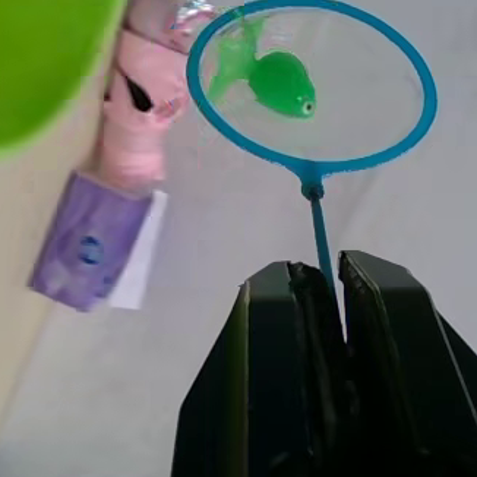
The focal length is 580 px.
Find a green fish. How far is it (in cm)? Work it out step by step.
Pixel: (278, 79)
Edges: (219, 57), (307, 74)
Apparent size = sqrt((307 - 219)**2 + (74 - 57)**2) = 90 px
Actual size ~ 2.8 cm
Distance = focal length * actual size / apparent size = 580 * 2.8 / 90 = 18.0 cm
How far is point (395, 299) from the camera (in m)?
0.072
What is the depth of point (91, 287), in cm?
57.5
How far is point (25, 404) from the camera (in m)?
0.643
